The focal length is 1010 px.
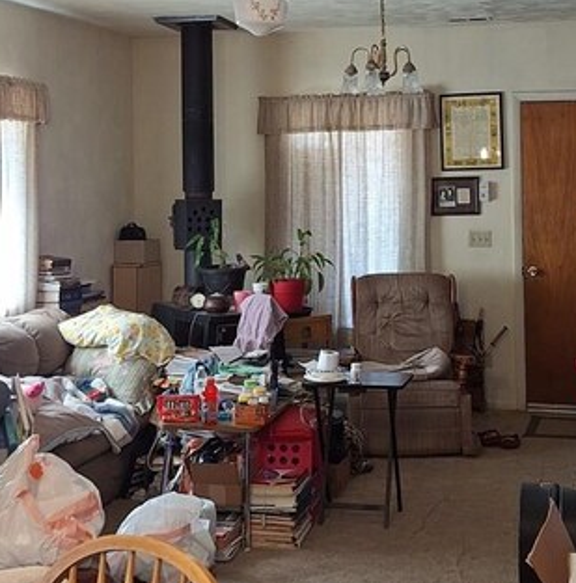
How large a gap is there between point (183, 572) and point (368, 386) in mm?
2978

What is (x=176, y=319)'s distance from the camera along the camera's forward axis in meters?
6.10

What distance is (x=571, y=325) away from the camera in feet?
21.0

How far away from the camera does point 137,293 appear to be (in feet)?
22.2

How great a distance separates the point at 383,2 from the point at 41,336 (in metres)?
2.62

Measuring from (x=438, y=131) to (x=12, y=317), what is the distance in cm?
288

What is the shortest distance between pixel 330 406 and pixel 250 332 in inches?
37.9

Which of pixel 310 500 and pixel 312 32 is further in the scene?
pixel 312 32

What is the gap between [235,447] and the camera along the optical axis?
4.37 meters

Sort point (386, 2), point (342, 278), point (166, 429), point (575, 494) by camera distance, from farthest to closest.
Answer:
point (342, 278), point (386, 2), point (166, 429), point (575, 494)

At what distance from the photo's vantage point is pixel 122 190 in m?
6.96

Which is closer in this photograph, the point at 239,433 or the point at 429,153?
the point at 239,433

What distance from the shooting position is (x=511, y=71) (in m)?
6.36

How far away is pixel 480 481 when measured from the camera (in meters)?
5.14

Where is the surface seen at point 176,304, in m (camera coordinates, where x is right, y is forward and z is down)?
(-0.68, 6.26, 0.07)

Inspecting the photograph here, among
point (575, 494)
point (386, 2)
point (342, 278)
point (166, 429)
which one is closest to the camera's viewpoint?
point (575, 494)

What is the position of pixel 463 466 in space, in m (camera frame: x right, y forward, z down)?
(0.93, 5.42, 0.92)

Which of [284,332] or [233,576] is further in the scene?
[284,332]

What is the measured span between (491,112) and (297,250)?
1575 millimetres

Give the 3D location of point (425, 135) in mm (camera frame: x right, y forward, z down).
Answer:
(898, 6463, -1017)

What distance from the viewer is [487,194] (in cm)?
648

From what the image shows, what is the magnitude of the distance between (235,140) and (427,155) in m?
1.35

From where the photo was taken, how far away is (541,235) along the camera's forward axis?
21.0ft
